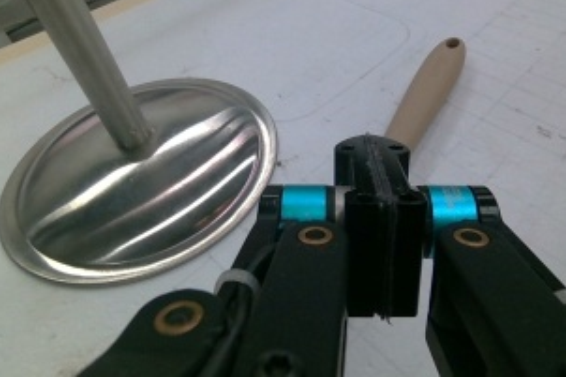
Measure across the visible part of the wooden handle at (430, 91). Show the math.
Real size ~ 2.2 cm
Edge pixels: (413, 82), (445, 100)
Size in pixels = sqrt((445 - 413)**2 + (100 - 82)**2) = 37 px
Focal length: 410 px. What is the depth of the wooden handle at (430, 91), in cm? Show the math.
Distance from the camera = focal length * real size / size in pixels = 410 * 2.2 / 37 = 24.4 cm
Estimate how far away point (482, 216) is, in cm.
7.4
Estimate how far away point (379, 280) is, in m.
0.07
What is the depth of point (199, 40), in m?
0.32
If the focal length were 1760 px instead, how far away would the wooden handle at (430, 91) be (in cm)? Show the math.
Distance from the camera = focal length * real size / size in pixels = 1760 * 2.2 / 37 = 104.6 cm
